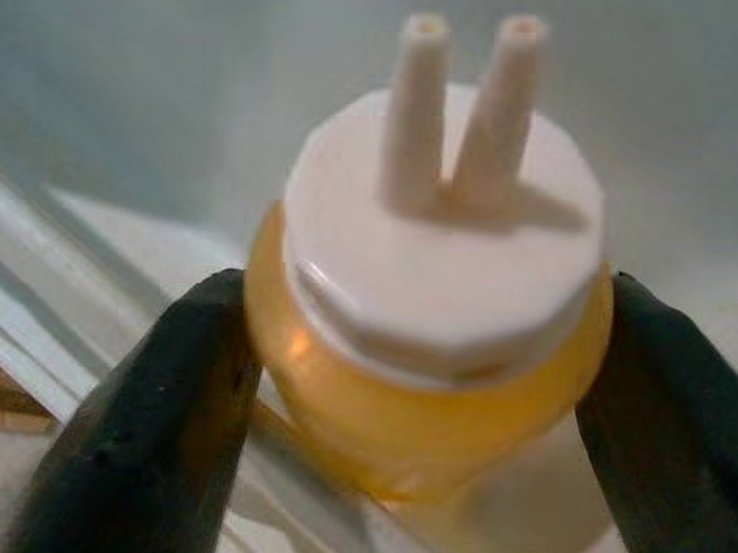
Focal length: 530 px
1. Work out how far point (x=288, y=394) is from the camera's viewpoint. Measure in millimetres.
69 millimetres
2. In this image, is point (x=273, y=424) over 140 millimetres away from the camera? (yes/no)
no
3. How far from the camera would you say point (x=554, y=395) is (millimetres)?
65 millimetres
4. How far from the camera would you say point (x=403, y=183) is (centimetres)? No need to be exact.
6 centimetres
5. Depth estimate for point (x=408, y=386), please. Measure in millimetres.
62 millimetres
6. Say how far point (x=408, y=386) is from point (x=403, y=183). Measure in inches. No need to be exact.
1 inch
